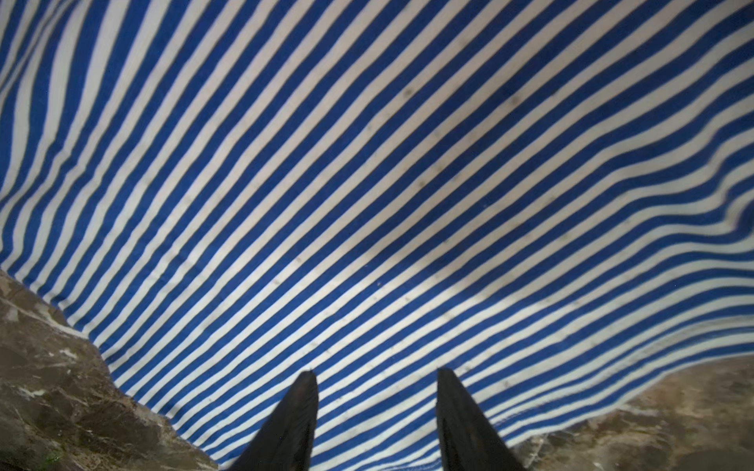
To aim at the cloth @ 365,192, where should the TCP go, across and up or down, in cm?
0.6 centimetres to the left / 5.2 centimetres up

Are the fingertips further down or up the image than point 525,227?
down

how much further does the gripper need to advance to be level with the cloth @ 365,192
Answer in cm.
4.8 centimetres

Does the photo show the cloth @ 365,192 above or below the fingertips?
above

